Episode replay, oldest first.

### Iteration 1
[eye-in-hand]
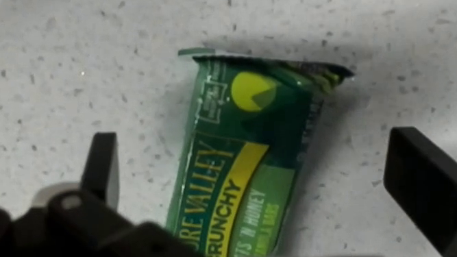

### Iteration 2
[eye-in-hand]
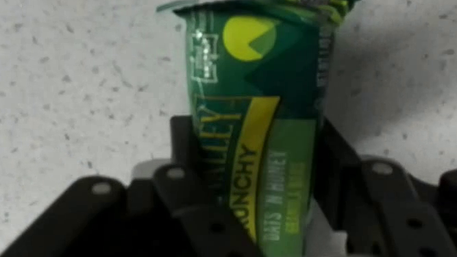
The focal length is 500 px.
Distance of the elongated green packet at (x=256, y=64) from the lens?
5.4 inches

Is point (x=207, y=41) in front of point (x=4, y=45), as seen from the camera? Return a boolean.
True

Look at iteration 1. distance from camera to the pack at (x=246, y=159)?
6.8 inches

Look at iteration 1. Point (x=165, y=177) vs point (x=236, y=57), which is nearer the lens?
Point (x=236, y=57)

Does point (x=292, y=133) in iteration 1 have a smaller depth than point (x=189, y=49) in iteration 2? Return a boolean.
False

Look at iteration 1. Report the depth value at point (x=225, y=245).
7.3 inches

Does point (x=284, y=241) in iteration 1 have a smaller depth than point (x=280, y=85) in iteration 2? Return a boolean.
False

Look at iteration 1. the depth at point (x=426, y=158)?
5.7 inches

